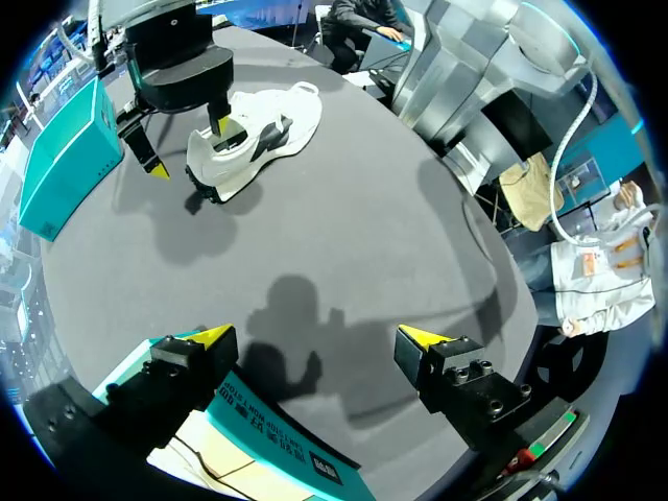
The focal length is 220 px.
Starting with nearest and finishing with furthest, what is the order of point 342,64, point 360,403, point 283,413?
1. point 283,413
2. point 360,403
3. point 342,64

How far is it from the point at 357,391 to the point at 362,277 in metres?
0.18

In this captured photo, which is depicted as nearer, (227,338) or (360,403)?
(227,338)

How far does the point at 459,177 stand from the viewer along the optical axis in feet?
2.54

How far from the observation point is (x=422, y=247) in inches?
15.01

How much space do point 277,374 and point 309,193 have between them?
28.9cm

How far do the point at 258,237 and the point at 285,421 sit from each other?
287 mm

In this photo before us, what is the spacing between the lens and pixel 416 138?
46.8 centimetres

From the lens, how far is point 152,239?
283 millimetres

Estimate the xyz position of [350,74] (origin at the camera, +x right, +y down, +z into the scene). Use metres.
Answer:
(0.110, -0.843, 0.813)

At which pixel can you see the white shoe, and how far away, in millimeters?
[252,137], 270 millimeters

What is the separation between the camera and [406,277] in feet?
1.18

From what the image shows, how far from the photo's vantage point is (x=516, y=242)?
1.52m

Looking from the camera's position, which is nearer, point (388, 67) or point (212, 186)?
point (212, 186)

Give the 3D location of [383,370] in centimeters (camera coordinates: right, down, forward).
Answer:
(9.0, 19.1, 30.8)

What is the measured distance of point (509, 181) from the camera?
1.13 meters

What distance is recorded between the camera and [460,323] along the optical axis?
0.36m

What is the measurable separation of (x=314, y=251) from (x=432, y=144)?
796 mm
